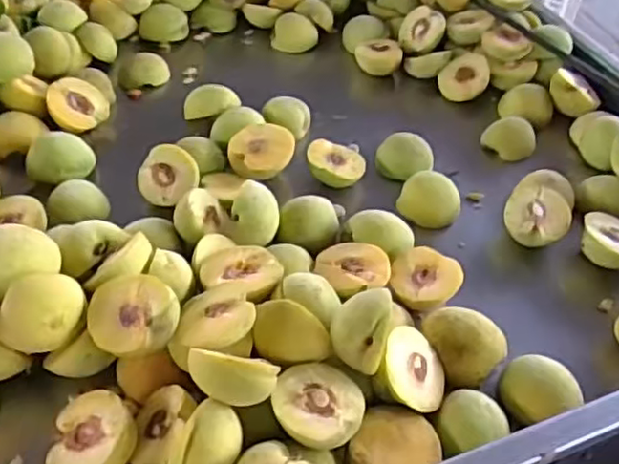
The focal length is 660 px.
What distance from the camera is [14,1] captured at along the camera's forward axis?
2.367 feet

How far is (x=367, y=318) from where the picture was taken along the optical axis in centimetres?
43.8

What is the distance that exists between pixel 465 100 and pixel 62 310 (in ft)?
1.636

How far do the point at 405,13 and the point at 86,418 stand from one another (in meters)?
0.614

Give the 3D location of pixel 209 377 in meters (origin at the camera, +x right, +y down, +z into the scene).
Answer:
(-0.063, 0.091, 0.412)

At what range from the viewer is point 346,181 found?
2.025 ft

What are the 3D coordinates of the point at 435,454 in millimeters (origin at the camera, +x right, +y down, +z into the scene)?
(82, 146, 431)

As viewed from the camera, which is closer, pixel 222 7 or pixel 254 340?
pixel 254 340

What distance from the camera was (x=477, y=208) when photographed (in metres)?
0.625

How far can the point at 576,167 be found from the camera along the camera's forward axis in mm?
693

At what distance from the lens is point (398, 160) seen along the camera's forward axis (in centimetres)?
65.3

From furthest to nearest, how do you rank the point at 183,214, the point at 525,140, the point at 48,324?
the point at 525,140 > the point at 183,214 > the point at 48,324

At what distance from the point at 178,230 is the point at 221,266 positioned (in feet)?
0.228

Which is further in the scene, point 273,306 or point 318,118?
point 318,118

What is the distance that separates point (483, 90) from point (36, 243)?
0.502 metres

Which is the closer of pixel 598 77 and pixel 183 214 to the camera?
pixel 183 214

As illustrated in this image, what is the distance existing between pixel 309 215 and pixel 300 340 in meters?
0.152

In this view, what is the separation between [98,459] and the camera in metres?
0.397

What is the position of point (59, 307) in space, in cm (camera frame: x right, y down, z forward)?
(-16.0, 4.9, 42.2)

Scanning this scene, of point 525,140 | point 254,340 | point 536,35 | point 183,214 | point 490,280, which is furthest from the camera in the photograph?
point 536,35

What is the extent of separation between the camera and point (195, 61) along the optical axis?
31.86 inches

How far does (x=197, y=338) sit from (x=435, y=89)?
1.510ft

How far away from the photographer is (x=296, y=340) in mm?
450
